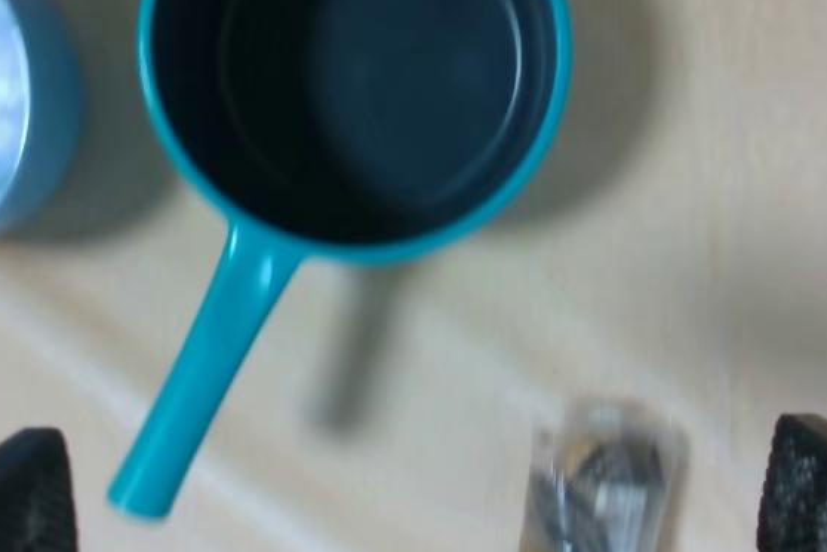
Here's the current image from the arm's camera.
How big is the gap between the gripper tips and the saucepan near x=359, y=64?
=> About 19.8cm
